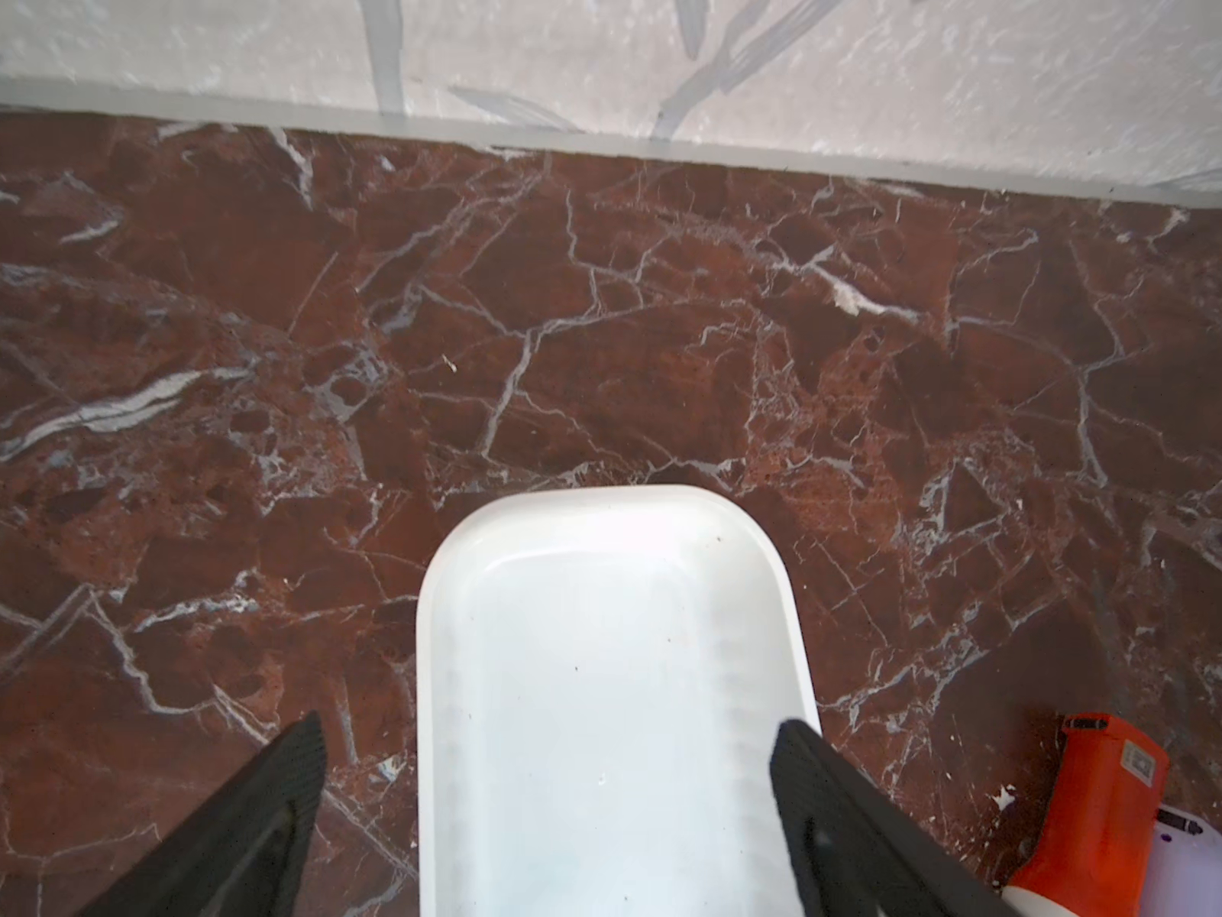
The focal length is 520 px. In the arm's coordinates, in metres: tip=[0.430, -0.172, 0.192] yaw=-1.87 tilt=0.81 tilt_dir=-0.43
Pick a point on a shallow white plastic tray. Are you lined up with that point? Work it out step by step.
Shallow white plastic tray: pixel (613, 670)
Where the gripper would land if lowered vertically: (497, 681)
Error right in the image: about 0.061 m
Error up in the image: about 0.004 m
Image right, in the arm's axes = (cos(yaw), sin(yaw)) = (cos(-1.87), sin(-1.87)) = (-0.295, -0.956)
Image up, in the arm's axes = (-sin(yaw), cos(yaw)) = (0.956, -0.295)
Move = error right * image right + error up * image up = 0.061 * (-0.295, -0.956) + 0.004 * (0.956, -0.295) = (-0.014, -0.059) m
Target = tip + move = (0.430, -0.172) + (-0.014, -0.059) = (0.416, -0.231) m
Distance to move = sqrt((-0.014)^2 + (-0.059)^2) = 0.061 m
Lined up (within 0.02 m)? 0.061 >= 0.02, so no
